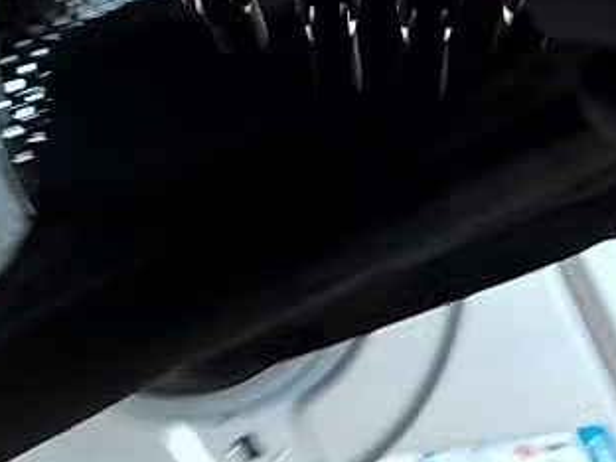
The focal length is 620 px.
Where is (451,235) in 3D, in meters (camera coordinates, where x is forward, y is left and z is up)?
(0.176, -0.042, -0.001)

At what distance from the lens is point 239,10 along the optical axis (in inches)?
5.28

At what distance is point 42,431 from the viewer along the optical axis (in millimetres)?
223

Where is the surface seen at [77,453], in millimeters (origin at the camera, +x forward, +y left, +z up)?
(467, 154, -151)

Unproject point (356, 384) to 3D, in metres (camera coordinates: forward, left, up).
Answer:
(0.346, -0.028, -0.084)

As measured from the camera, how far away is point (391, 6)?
0.450 feet

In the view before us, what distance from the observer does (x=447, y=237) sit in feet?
0.58

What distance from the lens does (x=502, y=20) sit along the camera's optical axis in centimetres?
15.2

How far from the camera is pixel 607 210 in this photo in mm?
173

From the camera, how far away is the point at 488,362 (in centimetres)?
30.6

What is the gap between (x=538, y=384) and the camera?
30.0 centimetres

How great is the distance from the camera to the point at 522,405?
0.31 m
